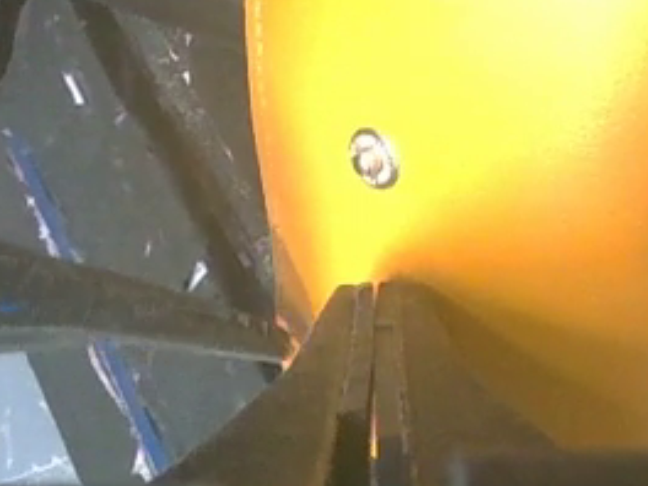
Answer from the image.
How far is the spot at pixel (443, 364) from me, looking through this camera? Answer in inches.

4.2

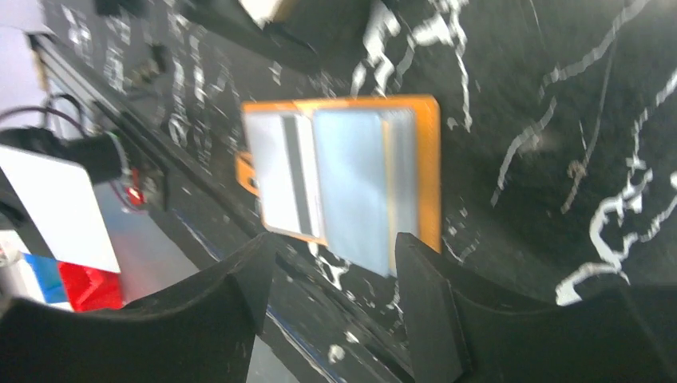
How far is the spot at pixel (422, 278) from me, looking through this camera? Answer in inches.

3.9

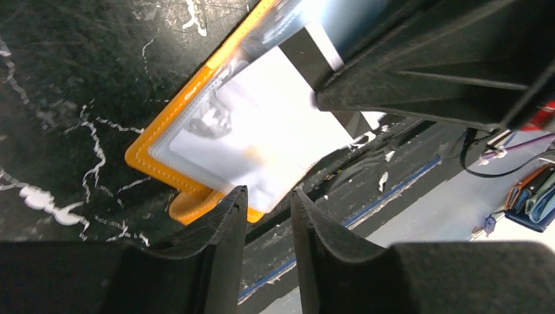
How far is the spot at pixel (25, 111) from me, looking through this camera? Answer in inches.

4.0

